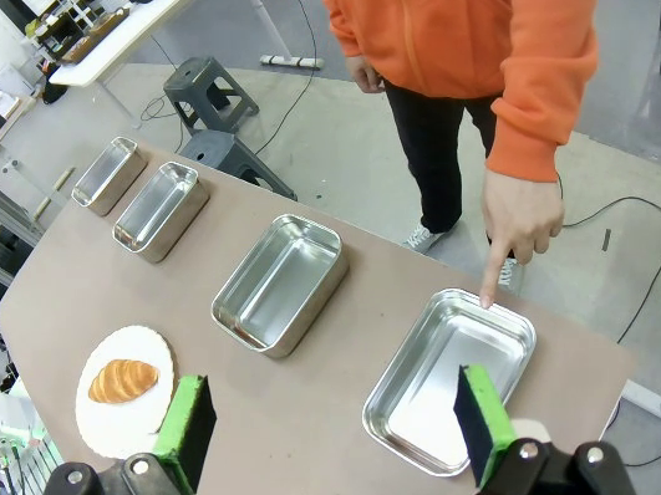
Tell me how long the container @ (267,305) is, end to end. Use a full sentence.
The overall length of the container @ (267,305) works out to 19.0 cm.
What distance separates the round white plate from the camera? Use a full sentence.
Along the camera's viewing axis, the round white plate is 61.8 cm out.
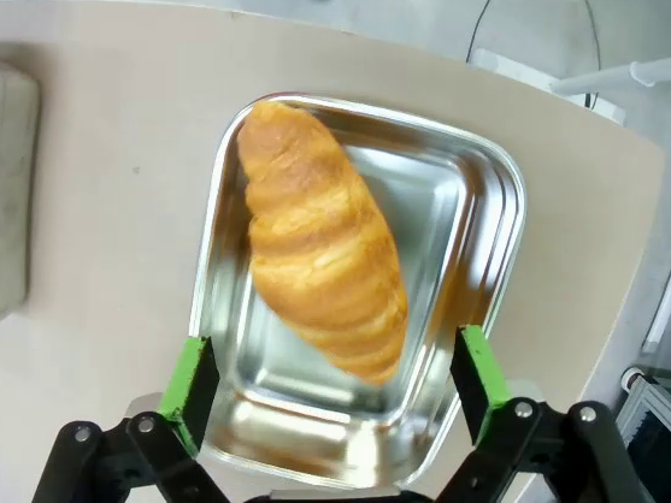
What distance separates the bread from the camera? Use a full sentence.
Along the camera's viewing axis, the bread is 15.2 cm out.
